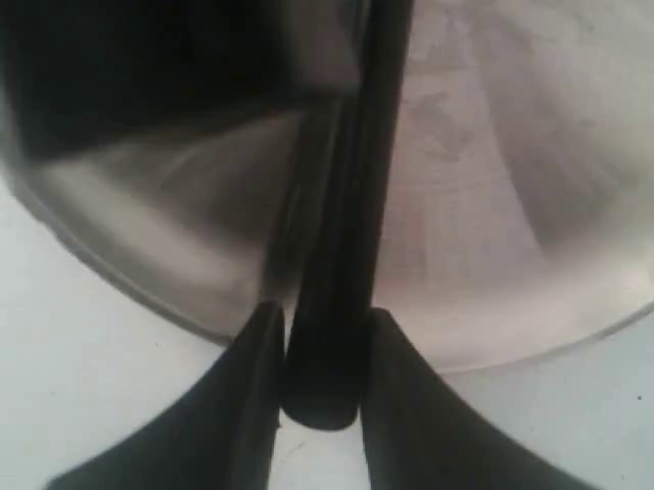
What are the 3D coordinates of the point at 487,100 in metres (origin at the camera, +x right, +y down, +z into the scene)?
(0.047, -0.036, 0.148)

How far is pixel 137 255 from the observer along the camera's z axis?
14.2cm

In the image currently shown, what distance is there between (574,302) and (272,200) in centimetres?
9.9

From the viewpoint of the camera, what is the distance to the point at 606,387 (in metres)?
0.163

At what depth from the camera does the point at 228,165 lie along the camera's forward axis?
143mm

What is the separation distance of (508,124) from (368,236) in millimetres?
62

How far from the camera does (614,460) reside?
0.166 metres

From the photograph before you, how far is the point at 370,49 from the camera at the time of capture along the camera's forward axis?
0.424 ft

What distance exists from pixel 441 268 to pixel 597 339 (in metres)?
0.056

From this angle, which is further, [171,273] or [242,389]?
[171,273]

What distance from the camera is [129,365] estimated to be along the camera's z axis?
5.73 inches

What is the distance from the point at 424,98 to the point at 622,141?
6.3 cm

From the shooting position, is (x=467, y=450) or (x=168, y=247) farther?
(x=168, y=247)

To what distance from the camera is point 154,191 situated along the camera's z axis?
14.1 centimetres

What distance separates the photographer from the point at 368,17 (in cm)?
13.1

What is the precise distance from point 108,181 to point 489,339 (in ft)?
0.399

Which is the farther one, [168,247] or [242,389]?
[168,247]

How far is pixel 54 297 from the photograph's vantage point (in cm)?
14.1

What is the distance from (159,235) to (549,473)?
0.112m

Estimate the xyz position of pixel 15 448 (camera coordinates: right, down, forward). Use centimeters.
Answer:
(-8.8, 6.4, 14.4)

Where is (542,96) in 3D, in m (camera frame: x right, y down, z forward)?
(0.064, -0.037, 0.150)
